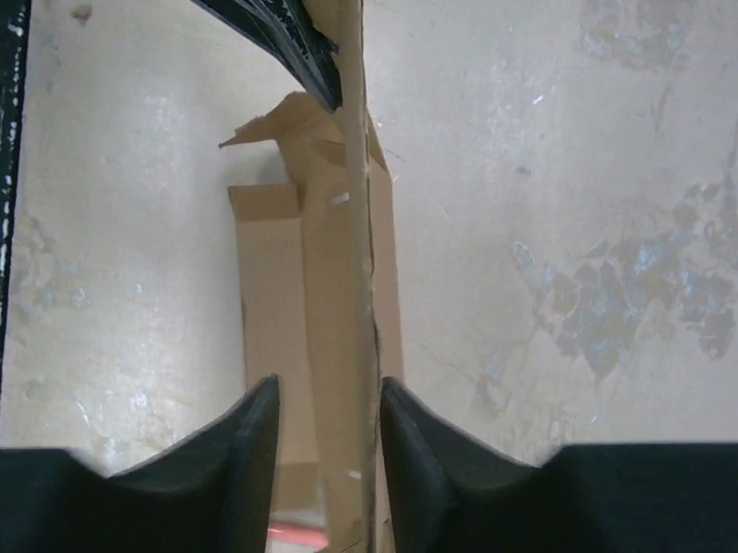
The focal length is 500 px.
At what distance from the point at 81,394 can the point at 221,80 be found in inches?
9.90

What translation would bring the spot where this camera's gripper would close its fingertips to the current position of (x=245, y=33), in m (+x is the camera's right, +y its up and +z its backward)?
(-0.033, 0.115, -0.030)

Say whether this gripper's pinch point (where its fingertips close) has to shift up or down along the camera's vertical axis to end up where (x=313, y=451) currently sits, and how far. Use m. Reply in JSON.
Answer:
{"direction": "down", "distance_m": 0.097}

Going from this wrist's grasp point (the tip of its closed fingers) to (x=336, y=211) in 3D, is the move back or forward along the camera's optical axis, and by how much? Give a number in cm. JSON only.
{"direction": "forward", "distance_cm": 20.8}

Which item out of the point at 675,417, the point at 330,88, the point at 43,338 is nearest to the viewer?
the point at 330,88

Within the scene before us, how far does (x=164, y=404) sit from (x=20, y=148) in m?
0.22

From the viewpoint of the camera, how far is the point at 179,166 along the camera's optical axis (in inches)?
14.04

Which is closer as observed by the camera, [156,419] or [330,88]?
[330,88]

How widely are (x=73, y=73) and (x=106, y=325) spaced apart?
0.19 m

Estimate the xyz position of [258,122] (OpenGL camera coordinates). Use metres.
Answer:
(-0.080, 0.111, -0.359)

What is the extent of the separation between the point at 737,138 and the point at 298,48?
1.202ft

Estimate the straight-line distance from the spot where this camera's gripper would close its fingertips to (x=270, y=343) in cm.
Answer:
21.8

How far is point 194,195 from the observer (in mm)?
357

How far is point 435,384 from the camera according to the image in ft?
1.19

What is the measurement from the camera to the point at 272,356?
356mm

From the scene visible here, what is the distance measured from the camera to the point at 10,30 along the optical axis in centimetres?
35.0

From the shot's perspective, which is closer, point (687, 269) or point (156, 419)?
point (156, 419)

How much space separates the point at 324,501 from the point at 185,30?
14.07 inches

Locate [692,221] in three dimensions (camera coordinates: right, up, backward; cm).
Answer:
(23.4, 4.0, -37.6)

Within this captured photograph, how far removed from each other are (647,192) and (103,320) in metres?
0.41

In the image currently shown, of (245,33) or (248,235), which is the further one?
(248,235)

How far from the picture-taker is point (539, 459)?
1.199 feet

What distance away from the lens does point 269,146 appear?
1.184 ft

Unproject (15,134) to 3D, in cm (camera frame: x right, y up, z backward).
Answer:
(-25.9, 10.5, -34.9)

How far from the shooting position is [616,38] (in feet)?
1.24

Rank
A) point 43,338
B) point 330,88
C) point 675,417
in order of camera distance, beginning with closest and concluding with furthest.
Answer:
point 330,88, point 43,338, point 675,417

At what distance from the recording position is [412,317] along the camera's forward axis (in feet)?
1.19
